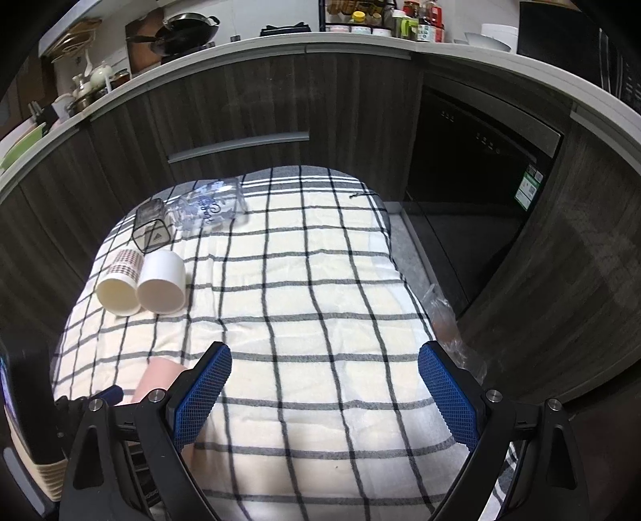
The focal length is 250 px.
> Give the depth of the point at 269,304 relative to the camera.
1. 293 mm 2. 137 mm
1
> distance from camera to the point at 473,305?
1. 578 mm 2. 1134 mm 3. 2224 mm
1
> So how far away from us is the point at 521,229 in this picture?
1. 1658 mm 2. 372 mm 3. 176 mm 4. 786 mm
2
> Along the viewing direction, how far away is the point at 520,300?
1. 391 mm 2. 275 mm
1
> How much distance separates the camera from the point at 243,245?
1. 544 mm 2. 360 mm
2
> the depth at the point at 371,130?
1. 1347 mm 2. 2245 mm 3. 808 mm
3
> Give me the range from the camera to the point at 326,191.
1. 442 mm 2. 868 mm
1
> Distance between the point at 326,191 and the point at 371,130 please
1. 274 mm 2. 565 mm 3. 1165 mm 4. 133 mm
2
